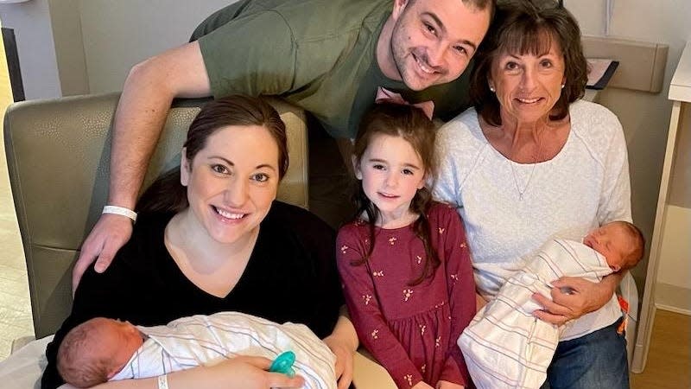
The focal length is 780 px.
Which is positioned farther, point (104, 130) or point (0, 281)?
point (0, 281)

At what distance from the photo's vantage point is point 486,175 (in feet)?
5.45

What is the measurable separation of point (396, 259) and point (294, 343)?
0.30 metres

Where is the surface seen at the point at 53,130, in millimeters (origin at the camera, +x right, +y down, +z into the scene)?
(-588, -128, 1566)

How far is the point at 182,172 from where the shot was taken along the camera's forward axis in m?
1.50

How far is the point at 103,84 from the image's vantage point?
10.3 ft

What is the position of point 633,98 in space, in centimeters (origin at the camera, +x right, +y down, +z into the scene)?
(85, -28, 229)

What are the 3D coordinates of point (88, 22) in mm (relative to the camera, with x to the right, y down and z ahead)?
(-1011, -678, 3057)

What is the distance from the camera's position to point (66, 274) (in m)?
1.63

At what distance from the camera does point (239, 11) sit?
1915 millimetres

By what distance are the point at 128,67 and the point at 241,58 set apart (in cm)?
162

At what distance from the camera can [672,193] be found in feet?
7.83

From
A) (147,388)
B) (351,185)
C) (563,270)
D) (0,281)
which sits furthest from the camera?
(0,281)

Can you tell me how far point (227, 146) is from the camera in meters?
1.43

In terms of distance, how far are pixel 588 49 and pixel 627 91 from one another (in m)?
0.17

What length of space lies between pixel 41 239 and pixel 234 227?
47cm

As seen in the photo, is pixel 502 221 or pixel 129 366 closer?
pixel 129 366

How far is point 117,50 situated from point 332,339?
6.39ft

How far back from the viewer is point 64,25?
2.99 metres

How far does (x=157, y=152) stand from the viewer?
5.33ft

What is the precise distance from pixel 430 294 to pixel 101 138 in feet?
2.45

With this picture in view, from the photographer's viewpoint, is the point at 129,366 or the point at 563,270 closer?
the point at 129,366

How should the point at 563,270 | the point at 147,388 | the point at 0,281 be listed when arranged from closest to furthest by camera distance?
1. the point at 147,388
2. the point at 563,270
3. the point at 0,281
